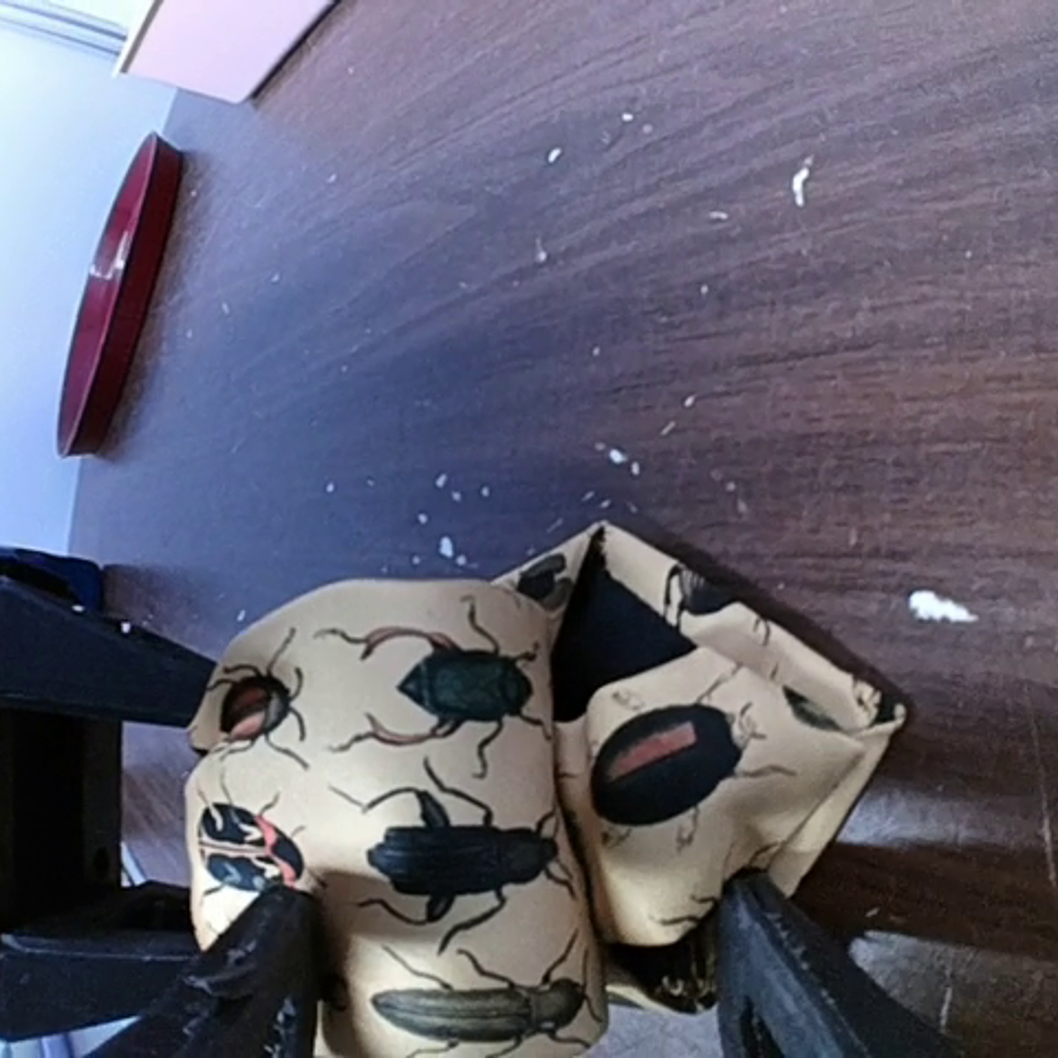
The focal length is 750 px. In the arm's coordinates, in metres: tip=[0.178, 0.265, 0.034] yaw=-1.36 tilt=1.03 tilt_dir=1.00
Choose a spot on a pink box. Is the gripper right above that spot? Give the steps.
Pink box: pixel (217, 49)
Spot straight below the gripper: (515, 926)
Offset right in the image ≈ -0.209 m
Offset up in the image ≈ 0.356 m
Image right, in the arm's axes = (cos(yaw), sin(yaw)) = (cos(-1.36), sin(-1.36)) = (0.209, -0.978)
Image up, in the arm's axes = (-sin(yaw), cos(yaw)) = (0.978, 0.209)
Move = offset right × image right + offset up × image up = -0.209 × (0.209, -0.978) + 0.356 × (0.978, 0.209) = (0.304, 0.279) m
New position = tip + move = (0.178, 0.265) + (0.304, 0.279) = (0.482, 0.544) m
Distance to move = √(0.304² + 0.279²) = 0.413 m
Lined up (within 0.02 m)? 0.413 ≥ 0.02, so no
